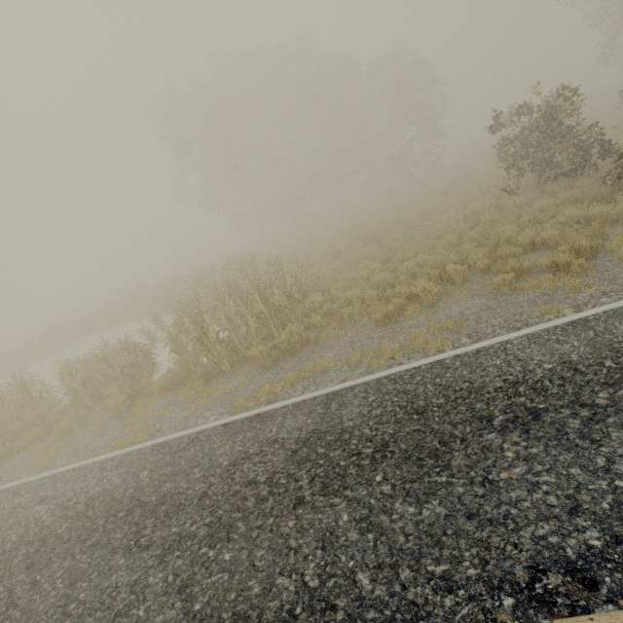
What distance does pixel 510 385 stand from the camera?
420 cm

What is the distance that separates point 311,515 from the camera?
3.55m

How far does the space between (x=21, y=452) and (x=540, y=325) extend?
514 inches

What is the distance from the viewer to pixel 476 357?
5.02 metres

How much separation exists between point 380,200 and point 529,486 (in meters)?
28.6

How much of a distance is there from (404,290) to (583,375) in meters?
4.66

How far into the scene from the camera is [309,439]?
185 inches

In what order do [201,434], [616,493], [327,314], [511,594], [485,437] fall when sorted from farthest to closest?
[327,314] > [201,434] > [485,437] > [616,493] > [511,594]

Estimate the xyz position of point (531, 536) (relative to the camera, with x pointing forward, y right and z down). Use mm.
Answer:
(2637, 1858, 1908)

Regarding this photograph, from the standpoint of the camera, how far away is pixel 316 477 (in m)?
4.01

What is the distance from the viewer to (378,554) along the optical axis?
295 cm

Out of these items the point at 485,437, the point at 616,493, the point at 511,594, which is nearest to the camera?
the point at 511,594

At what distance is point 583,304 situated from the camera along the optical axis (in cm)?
546

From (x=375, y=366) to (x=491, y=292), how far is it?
334 centimetres

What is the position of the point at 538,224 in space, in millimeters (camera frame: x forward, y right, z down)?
(10141, 7399, -2836)

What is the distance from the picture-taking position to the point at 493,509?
2.93 metres

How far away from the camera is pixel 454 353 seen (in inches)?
210

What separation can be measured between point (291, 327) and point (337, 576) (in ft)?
18.1

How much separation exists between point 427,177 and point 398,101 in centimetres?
778

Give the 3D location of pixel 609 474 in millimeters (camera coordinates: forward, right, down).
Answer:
(2830, 2711, 1481)

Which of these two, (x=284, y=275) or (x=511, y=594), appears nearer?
(x=511, y=594)

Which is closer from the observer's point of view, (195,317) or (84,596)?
(84,596)

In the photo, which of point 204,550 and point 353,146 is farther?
point 353,146
